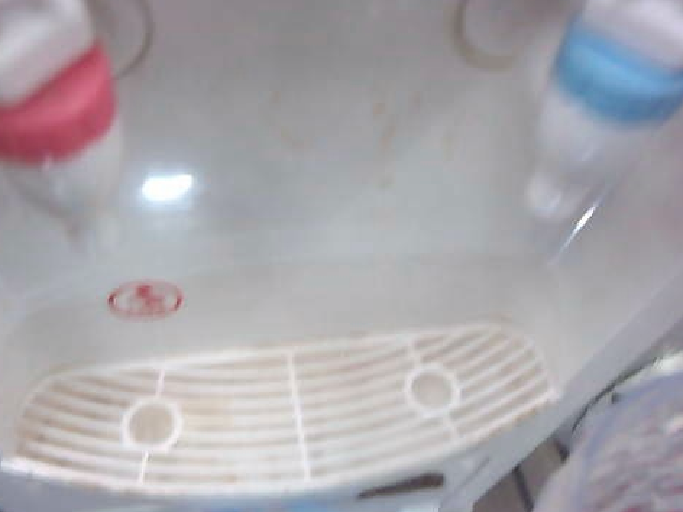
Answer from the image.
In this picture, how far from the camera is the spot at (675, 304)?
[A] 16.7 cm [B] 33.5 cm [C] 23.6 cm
[C]
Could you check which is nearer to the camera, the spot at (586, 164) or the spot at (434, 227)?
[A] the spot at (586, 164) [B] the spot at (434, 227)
[A]
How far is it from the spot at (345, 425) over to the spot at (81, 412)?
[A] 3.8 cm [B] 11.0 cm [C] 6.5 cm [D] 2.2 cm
[B]
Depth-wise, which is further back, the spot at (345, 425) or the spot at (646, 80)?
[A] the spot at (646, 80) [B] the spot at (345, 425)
[B]
